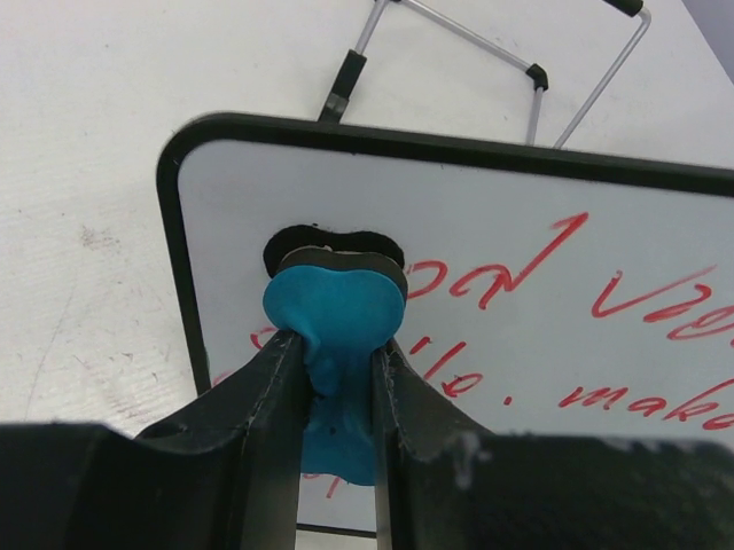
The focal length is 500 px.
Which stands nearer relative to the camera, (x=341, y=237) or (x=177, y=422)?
(x=177, y=422)

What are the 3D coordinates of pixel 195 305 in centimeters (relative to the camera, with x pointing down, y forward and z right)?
(0.9, 15.2, -5.3)

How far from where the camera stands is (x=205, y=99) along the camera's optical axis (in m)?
0.316

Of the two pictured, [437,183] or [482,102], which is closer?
[437,183]

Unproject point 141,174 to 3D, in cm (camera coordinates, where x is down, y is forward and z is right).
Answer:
(-5.9, 28.7, -13.2)

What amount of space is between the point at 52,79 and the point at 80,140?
0.043 metres

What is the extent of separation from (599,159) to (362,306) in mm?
68

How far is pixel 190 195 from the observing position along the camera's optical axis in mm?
129

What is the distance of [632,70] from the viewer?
47.3 centimetres

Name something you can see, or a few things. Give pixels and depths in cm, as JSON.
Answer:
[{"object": "blue eraser", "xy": [335, 300], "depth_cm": 12.2}]

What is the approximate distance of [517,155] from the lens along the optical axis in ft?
0.394

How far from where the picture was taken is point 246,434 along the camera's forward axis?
2.80 inches

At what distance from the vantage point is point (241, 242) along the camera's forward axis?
5.41 inches

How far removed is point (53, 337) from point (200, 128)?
18.5 cm

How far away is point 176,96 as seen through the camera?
31.0 cm

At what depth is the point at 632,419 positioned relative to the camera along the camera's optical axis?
0.178 metres

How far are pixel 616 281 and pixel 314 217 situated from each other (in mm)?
87

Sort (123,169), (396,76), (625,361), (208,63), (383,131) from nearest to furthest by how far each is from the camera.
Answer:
(383,131) < (625,361) < (123,169) < (208,63) < (396,76)
